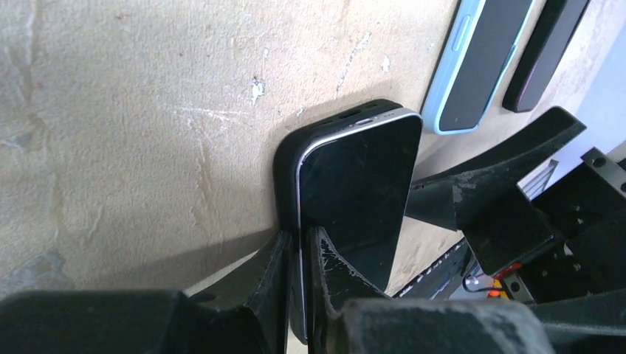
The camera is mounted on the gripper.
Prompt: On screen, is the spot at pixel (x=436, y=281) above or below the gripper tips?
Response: Below.

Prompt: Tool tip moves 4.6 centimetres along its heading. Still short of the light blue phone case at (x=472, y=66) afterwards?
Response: Yes.

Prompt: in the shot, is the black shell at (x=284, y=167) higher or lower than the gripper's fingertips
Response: Higher.

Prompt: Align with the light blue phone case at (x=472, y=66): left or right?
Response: right

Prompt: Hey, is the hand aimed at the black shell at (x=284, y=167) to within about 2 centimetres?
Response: No.

